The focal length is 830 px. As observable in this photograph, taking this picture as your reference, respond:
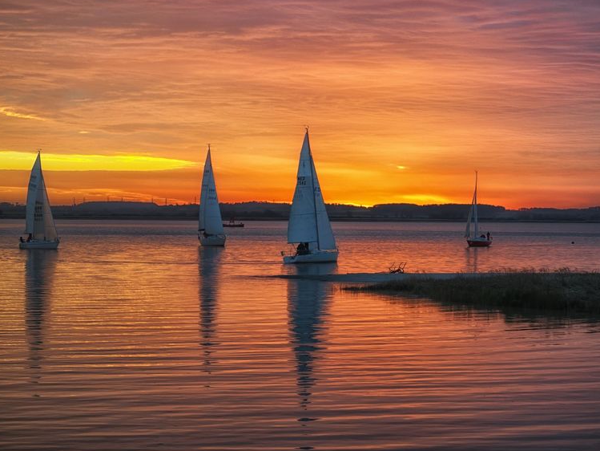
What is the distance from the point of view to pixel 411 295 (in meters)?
40.4

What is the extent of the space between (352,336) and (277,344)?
2.97 metres

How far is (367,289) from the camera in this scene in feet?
145

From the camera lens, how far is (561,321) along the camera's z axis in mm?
30242

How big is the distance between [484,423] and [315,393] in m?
3.79

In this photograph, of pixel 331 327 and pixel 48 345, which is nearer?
pixel 48 345

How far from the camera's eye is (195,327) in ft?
92.3

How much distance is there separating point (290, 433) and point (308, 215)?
54.1 meters

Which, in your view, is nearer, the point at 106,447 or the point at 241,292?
the point at 106,447

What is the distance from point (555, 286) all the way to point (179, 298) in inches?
702

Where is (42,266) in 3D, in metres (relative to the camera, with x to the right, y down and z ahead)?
(-20.70, 3.32, 66.69)

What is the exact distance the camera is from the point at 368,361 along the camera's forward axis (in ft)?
69.0

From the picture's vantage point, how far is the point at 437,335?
86.6 feet

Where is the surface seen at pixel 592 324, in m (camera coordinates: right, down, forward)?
(10.34, 3.50, 29.24)

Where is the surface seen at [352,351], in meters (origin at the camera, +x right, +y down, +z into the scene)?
(1.46, 3.47, 22.79)

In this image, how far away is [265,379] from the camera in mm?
18426

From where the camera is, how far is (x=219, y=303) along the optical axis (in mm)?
37206

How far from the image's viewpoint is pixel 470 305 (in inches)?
1428

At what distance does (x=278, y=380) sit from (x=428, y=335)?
9.12 metres

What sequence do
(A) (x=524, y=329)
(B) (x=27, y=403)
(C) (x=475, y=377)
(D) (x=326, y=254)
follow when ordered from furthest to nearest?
(D) (x=326, y=254), (A) (x=524, y=329), (C) (x=475, y=377), (B) (x=27, y=403)

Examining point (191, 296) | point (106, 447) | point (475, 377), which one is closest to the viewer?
point (106, 447)

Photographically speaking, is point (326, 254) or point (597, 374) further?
point (326, 254)

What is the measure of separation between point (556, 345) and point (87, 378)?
526 inches
